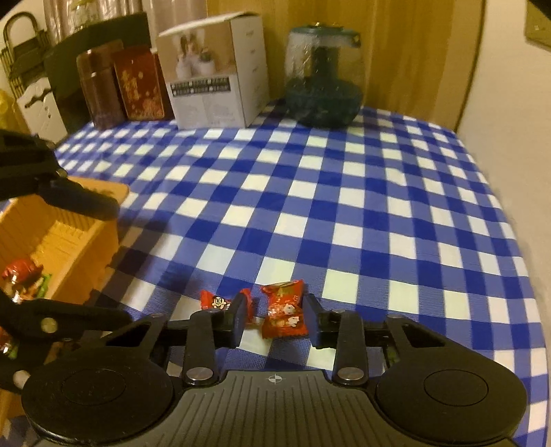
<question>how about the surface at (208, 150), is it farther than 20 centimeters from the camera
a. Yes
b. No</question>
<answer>a</answer>
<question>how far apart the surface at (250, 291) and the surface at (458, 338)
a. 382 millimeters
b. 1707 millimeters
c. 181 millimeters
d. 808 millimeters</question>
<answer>c</answer>
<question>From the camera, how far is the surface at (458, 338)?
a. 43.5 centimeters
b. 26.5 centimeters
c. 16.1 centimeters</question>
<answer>c</answer>
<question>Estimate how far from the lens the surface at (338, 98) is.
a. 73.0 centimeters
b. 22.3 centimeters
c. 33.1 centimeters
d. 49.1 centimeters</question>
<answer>c</answer>
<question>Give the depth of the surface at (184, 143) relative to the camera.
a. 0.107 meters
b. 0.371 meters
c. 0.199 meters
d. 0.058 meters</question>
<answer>b</answer>
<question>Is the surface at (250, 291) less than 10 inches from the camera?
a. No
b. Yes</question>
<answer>b</answer>
